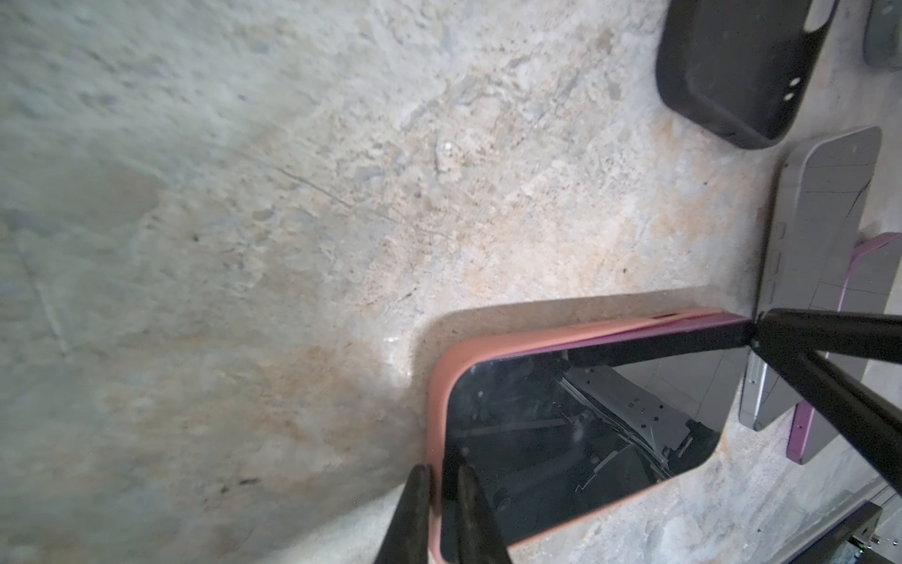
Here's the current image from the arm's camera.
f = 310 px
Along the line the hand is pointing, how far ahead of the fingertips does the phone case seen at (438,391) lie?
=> about 0.7 centimetres
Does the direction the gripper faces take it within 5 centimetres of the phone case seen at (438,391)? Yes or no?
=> yes
